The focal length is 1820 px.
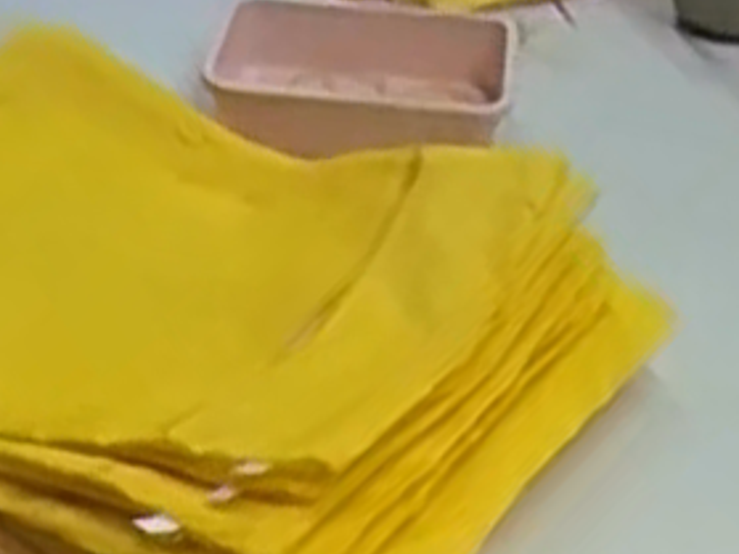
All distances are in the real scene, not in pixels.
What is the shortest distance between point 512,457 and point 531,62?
0.41 m

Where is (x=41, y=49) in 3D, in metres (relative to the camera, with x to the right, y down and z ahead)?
(-0.175, -0.122, 0.958)

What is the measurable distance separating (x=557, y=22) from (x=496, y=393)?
1.534 ft

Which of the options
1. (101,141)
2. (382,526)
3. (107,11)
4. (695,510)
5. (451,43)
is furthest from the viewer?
(107,11)

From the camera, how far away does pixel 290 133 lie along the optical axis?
1.04 metres

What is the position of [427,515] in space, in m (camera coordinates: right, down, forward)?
(0.023, 0.095, 0.733)

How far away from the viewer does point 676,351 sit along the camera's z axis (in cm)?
89.5

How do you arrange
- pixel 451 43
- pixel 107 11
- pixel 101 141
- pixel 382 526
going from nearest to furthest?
pixel 382 526 < pixel 101 141 < pixel 451 43 < pixel 107 11

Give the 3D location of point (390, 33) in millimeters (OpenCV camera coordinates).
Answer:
(12, -148, 1108)

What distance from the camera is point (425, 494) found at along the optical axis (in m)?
0.74

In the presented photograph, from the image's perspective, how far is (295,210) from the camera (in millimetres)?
926

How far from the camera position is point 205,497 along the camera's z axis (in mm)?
696

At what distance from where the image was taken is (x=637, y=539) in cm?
79.4

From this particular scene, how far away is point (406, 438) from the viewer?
74.0 cm

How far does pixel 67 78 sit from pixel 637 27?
1.385ft

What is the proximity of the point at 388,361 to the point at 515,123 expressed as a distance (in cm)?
29.1

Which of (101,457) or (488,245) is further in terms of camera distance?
(488,245)

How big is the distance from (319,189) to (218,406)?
22.8 centimetres

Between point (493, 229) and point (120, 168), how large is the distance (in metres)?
0.18

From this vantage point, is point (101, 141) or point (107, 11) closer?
point (101, 141)

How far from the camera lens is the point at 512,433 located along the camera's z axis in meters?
0.79

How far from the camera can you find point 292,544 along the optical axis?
0.68 metres

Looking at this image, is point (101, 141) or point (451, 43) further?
point (451, 43)
